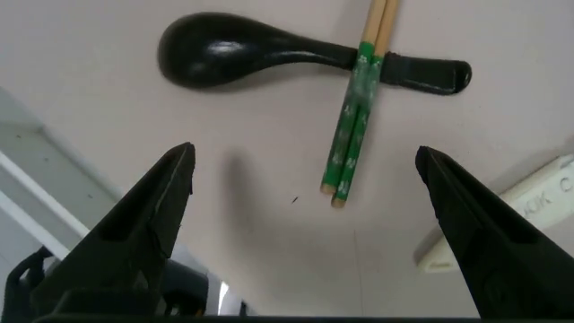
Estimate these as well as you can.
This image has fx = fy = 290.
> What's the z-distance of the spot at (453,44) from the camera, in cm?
21.2cm
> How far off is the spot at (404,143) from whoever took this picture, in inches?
7.9in
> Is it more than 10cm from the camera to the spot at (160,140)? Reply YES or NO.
YES
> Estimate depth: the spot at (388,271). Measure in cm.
19.0cm
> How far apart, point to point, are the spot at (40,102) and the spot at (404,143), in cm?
23.7cm
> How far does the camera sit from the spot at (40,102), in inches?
7.2in
